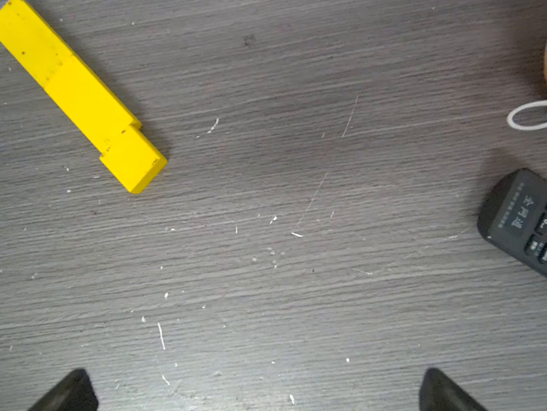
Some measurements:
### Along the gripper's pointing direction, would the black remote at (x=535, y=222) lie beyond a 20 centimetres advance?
No.

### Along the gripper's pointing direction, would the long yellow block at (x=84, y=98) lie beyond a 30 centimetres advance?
No.

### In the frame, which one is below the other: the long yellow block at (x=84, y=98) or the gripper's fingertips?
The gripper's fingertips.

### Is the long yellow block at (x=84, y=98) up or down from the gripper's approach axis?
up

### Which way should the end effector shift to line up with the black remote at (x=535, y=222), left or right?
right

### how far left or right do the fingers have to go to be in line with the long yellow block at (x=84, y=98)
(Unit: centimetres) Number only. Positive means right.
-12

